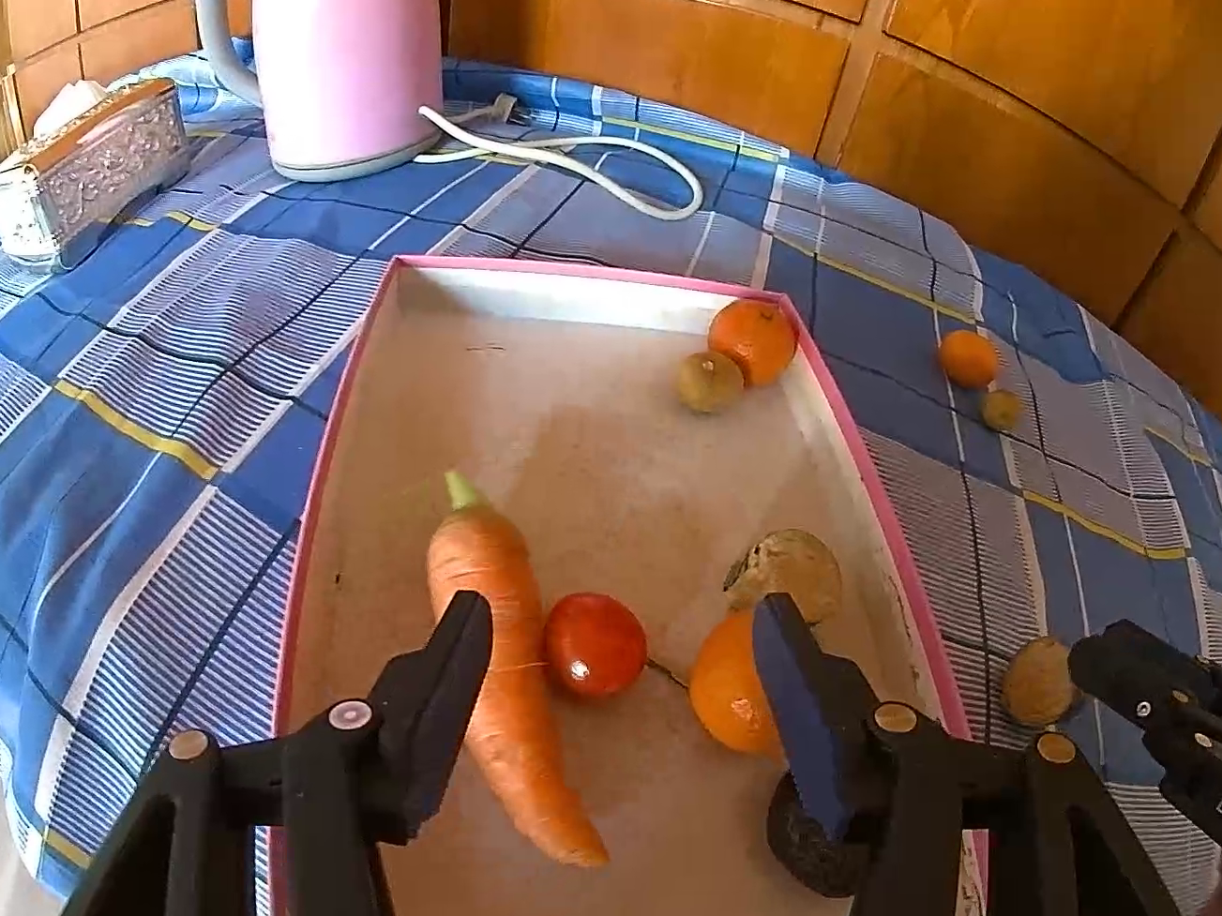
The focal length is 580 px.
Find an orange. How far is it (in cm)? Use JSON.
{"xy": [752, 333], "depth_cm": 24.1}
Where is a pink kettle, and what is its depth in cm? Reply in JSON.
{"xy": [345, 19], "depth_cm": 26.5}
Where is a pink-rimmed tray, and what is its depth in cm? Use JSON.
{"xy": [528, 379], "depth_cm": 23.6}
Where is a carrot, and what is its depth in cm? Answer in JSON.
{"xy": [475, 548], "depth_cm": 15.0}
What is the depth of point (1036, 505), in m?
0.256
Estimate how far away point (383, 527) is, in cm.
18.0
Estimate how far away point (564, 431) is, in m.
0.221
